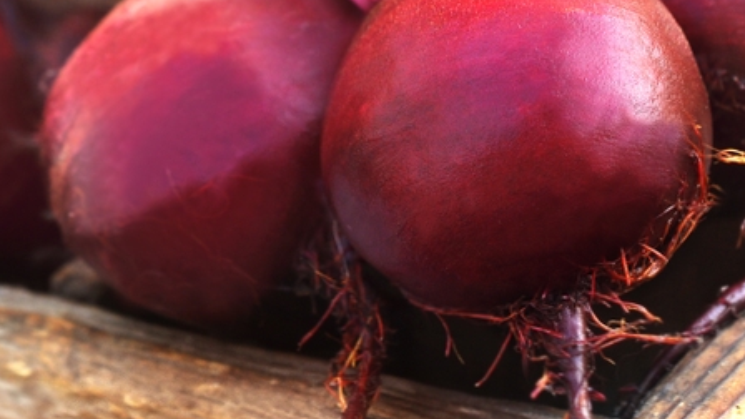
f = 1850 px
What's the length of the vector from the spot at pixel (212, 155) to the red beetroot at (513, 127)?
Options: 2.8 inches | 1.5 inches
2.8 inches
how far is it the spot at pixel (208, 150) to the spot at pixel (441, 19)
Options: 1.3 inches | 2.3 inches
2.3 inches
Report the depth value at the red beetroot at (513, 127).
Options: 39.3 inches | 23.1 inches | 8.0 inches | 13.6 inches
13.6 inches
